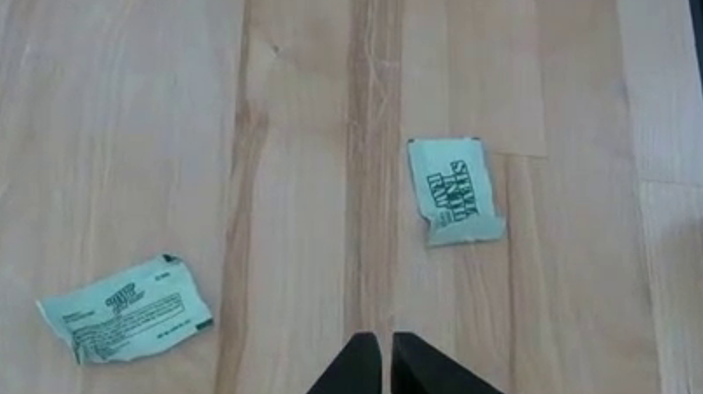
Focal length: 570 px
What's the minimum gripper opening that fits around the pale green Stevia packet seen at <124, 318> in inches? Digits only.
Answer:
1.2
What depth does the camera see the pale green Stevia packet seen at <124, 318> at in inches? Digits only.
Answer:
8.0
